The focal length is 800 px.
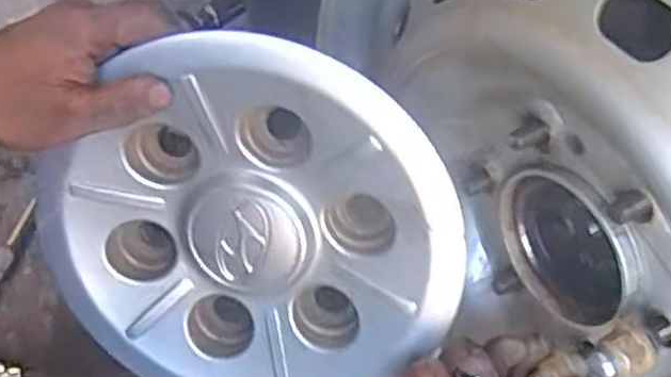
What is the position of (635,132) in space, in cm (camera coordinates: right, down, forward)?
(12.3, -2.3, 33.5)

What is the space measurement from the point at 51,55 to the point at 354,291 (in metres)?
0.216

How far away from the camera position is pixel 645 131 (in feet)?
1.088

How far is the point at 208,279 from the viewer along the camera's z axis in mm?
499

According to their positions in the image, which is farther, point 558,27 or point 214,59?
point 214,59

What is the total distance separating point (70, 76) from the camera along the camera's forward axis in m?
0.414

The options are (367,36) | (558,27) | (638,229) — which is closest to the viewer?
(558,27)

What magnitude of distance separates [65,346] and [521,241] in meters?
0.524

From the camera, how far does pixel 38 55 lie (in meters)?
0.407

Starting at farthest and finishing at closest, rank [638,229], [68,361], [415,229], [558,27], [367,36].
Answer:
1. [68,361]
2. [367,36]
3. [415,229]
4. [638,229]
5. [558,27]

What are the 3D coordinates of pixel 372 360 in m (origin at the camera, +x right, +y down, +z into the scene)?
(0.023, 0.105, 0.490)

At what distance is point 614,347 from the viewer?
39.8 centimetres

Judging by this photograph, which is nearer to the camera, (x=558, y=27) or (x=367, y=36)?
(x=558, y=27)

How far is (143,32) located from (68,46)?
3.9 centimetres

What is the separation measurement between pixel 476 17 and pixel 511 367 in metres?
0.209

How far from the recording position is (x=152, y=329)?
1.687ft

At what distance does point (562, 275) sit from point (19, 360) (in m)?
0.575

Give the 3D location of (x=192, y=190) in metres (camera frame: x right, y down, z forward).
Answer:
(-0.085, 0.001, 0.473)

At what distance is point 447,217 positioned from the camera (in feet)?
1.435

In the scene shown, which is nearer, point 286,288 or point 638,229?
point 638,229

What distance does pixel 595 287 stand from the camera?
1.540 feet

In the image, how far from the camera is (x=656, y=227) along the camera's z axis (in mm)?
395
